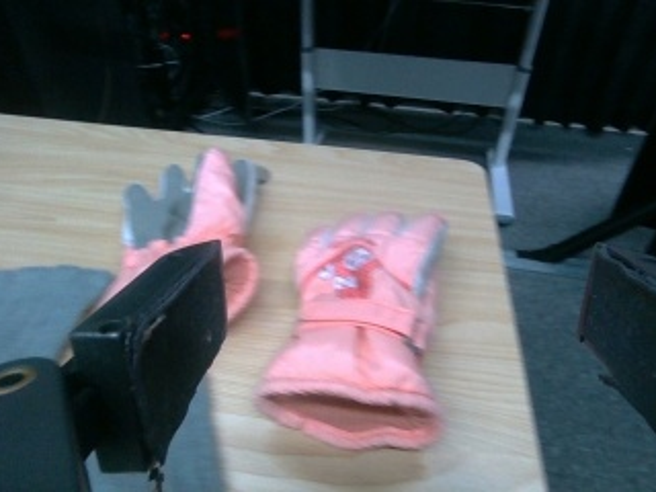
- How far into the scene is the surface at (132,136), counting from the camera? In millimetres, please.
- The surface at (132,136) sits about 539 mm away.
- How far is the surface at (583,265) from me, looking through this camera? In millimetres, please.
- About 1242 mm.
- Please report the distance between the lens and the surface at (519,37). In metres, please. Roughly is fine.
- That's 1.73 m.
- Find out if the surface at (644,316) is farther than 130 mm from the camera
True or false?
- false
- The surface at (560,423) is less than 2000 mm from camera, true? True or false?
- true
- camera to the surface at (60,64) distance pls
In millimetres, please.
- That's 1453 mm.
